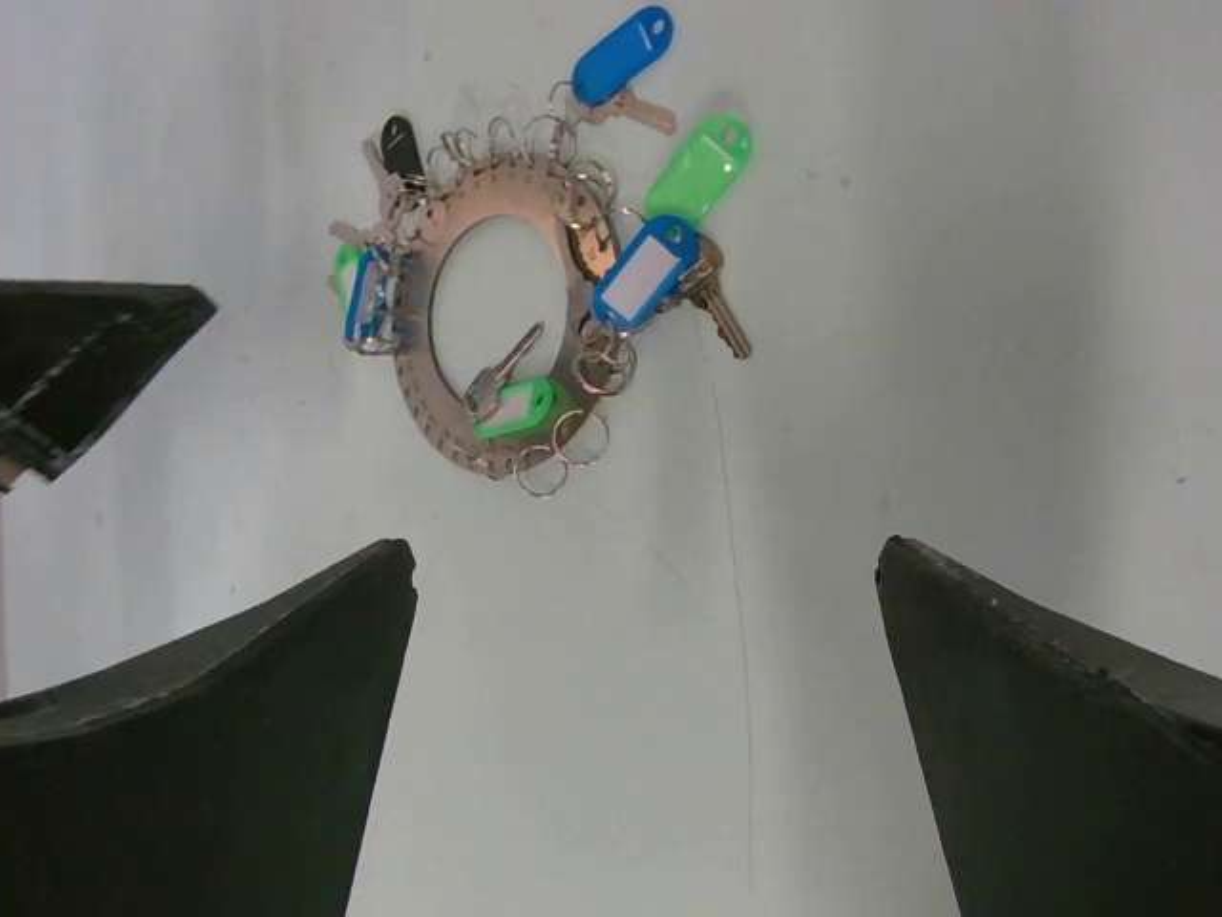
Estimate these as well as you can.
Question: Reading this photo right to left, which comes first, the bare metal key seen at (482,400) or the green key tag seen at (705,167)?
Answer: the green key tag

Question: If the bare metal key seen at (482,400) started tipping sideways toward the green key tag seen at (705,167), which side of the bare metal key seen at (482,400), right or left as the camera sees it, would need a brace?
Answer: right

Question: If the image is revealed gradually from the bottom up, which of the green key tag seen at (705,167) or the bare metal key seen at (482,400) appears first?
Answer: the bare metal key

